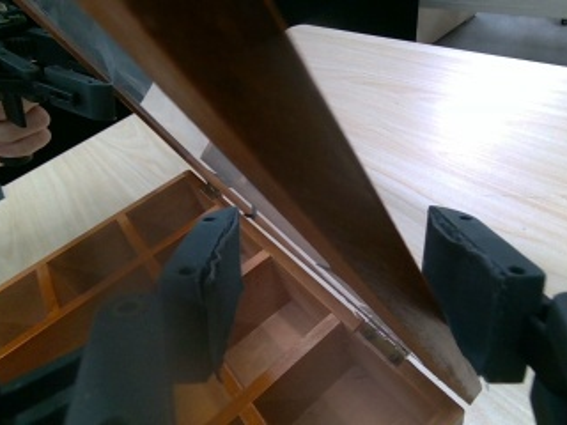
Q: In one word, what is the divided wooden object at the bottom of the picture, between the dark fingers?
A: Box
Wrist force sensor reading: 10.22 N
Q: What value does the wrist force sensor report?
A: 10.22 N
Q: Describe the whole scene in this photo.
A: An open wooden box with several compartments sits on a light wood-grain table, its hinged lid tilted up between two dark gripper fingers. The compartments in view look empty. At the upper left, part of a hand and some black equipment can be seen.
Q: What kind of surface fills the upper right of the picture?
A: A light wood-grain tabletop
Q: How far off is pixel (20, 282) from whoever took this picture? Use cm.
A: Approx. 28.4 centimetres.
